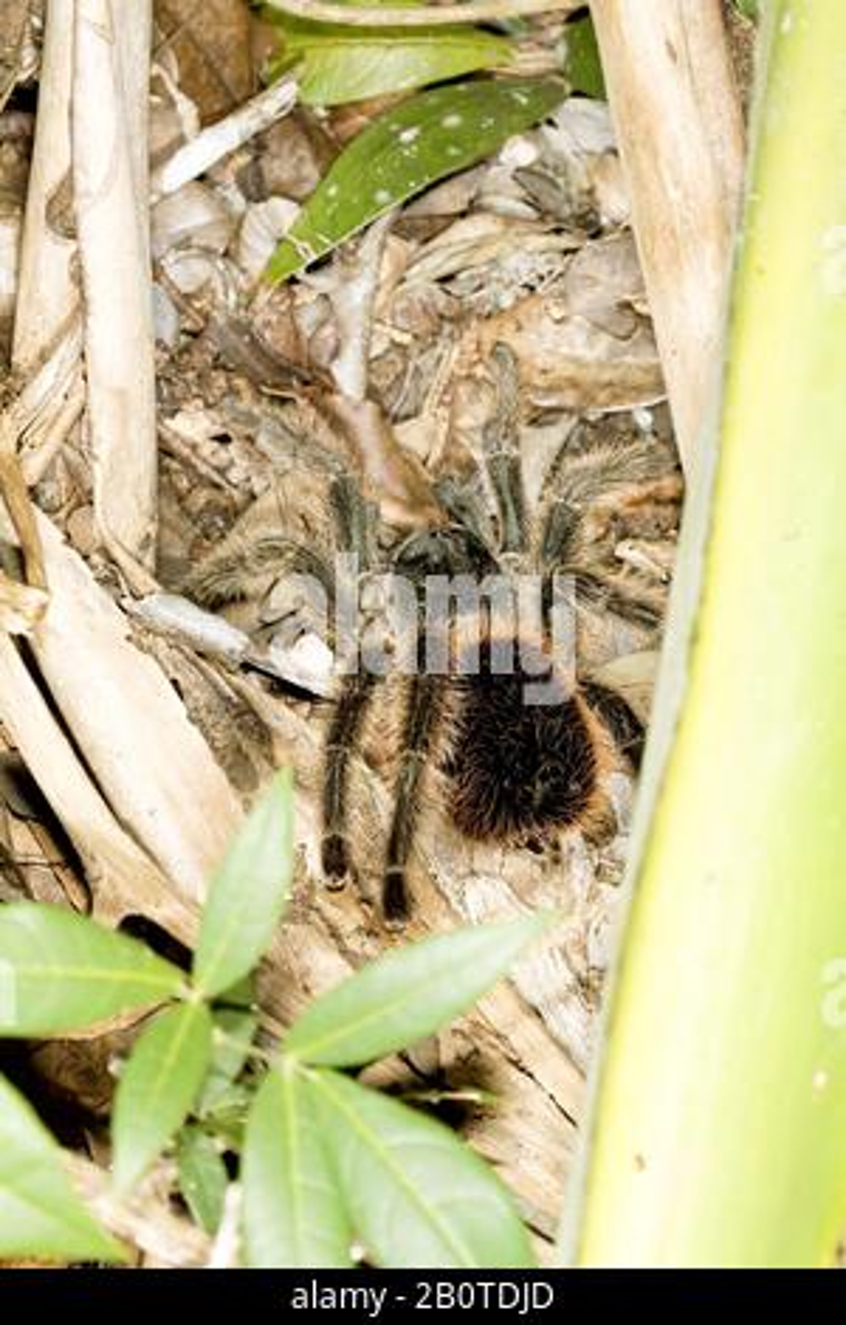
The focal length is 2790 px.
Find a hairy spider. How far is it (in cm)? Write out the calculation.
Location: (492, 658)
Edge pixels: (401, 917), (509, 353)
Span in pixels = √((509 - 401)² + (917 - 353)²) = 574 px
Real span ≈ 12.1 cm
Depth = focal length × real span / span in pixels = 2790 × 12.1 / 574 = 58.8 cm
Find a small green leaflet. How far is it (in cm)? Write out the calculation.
Location: (410, 159)
Edge pixels: (269, 266), (559, 80)
Span in pixels = √((559 - 269)² + (266 - 80)²) = 345 px
Real span ≈ 7.9 cm
Depth = focal length × real span / span in pixels = 2790 × 7.9 / 345 = 63.9 cm
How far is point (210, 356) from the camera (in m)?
0.644
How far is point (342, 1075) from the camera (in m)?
0.424
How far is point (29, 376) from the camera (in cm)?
57.4
